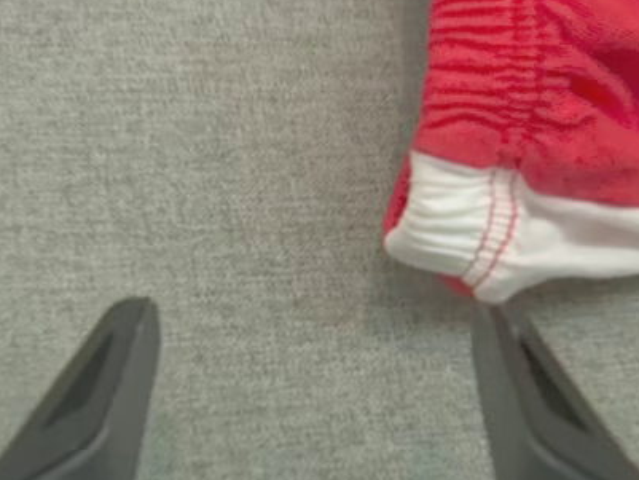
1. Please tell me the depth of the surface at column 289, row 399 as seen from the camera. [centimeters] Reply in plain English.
Along the camera's viewing axis, the surface at column 289, row 399 is 13.4 centimeters out.
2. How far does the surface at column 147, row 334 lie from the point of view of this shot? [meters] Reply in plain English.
The distance between the lens and the surface at column 147, row 334 is 0.097 meters.
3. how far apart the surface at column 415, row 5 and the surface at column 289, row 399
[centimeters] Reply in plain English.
distance from the surface at column 415, row 5 to the surface at column 289, row 399 is roughly 9.4 centimeters
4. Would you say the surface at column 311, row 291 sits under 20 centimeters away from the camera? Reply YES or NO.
YES
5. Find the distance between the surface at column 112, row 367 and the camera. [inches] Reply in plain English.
The distance from the camera to the surface at column 112, row 367 is 3.5 inches.
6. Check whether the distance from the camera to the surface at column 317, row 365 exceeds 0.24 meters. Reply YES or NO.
NO
